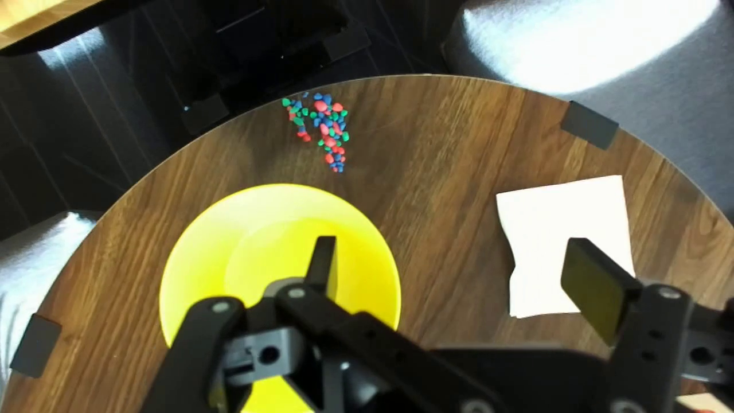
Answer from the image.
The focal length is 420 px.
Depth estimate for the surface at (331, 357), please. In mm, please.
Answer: around 92 mm
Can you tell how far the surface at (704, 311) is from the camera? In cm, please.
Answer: around 11.6 cm
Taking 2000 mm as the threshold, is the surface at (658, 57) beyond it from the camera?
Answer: no
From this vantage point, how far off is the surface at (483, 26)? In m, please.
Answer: around 1.088 m
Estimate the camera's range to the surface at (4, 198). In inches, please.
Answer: around 54.2 in
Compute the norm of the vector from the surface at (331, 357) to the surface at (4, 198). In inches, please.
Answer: around 68.9 in
